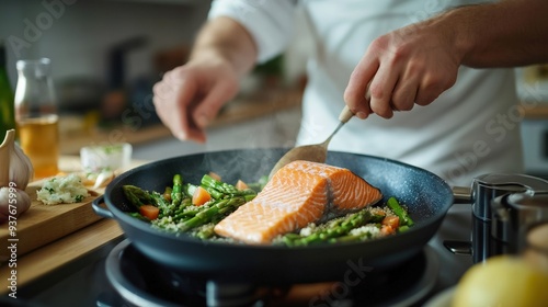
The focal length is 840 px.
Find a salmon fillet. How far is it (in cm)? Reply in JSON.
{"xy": [297, 201], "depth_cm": 81.4}
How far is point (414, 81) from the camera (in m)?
0.86
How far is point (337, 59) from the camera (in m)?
1.24
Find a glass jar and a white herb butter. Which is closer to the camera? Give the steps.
Glass jar: pixel (37, 116), depth ≈ 106.9 cm
White herb butter: pixel (63, 190), depth ≈ 87.4 cm
Depths: 87.4 < 106.9
Closer: white herb butter
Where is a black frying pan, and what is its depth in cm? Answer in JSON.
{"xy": [281, 258], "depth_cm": 66.5}
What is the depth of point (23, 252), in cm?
79.2
